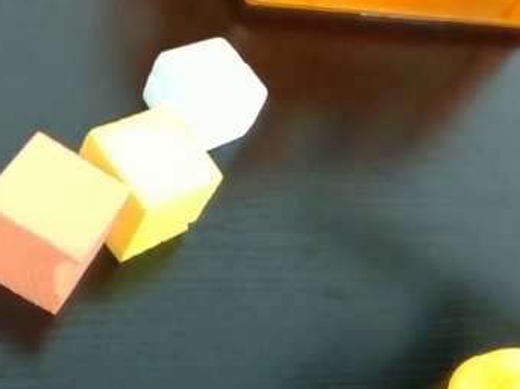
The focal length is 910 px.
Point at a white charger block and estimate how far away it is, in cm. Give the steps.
Position in the image: (202, 80)
Edges: (160, 53), (253, 121)
Apparent span = sqrt((253 - 160)**2 + (121 - 53)**2) = 115 px
Actual span ~ 4.8 cm
Depth = focal length * actual span / apparent span = 910 * 4.8 / 115 = 38.0 cm
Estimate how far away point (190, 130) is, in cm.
33.8
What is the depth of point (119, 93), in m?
0.388
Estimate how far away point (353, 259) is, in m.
0.392
